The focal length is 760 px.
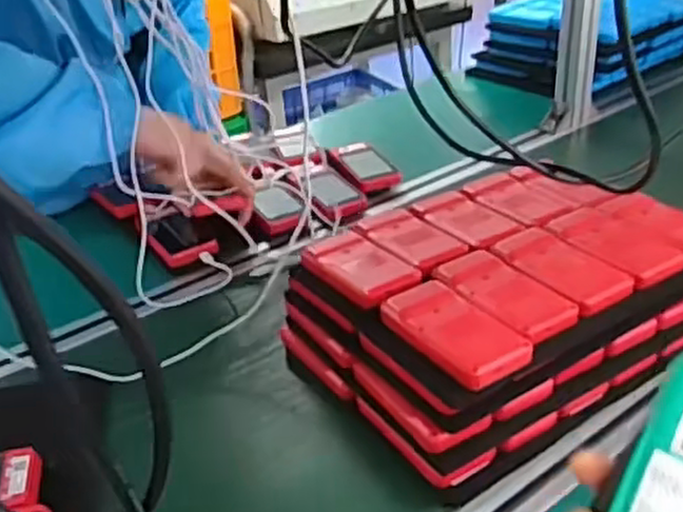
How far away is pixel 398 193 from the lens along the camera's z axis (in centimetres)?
104.9

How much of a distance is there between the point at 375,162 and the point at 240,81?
1.104 metres

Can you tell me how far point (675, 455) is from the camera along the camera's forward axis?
1.058 ft

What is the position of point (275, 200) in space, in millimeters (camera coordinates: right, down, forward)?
(-83, -70, 964)

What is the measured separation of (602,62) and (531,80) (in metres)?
0.164

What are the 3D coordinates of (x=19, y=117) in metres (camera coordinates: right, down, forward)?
(-0.293, -0.126, 0.698)

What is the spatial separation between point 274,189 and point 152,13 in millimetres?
267

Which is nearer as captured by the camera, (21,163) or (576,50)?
(21,163)

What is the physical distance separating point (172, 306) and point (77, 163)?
0.183 metres

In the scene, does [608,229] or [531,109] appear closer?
[608,229]

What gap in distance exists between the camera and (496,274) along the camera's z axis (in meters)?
0.664

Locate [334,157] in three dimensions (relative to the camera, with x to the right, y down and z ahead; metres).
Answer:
(-0.009, -0.136, 1.054)

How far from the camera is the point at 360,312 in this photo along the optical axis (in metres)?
0.657

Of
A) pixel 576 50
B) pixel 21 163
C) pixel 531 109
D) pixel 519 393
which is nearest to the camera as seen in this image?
pixel 519 393

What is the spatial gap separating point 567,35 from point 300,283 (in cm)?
70.6

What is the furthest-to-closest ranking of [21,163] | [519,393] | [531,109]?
[531,109] > [21,163] > [519,393]

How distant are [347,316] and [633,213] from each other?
12.04 inches

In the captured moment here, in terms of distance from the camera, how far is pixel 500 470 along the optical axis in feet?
2.002

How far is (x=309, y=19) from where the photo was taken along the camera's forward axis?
2.146m

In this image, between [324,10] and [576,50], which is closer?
[576,50]

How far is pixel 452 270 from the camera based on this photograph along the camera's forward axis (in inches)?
26.46

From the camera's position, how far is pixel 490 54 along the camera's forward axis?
1484mm

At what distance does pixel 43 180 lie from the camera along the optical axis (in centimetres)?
73.1
